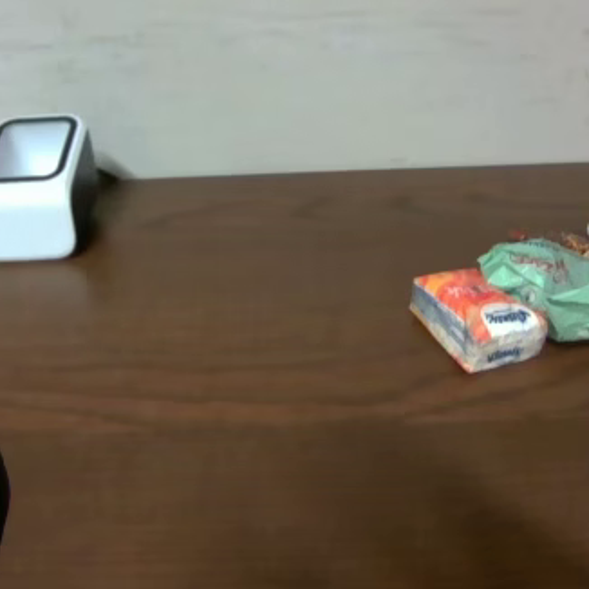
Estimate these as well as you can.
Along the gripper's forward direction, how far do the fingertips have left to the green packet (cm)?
24.4 cm.
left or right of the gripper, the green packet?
Right.
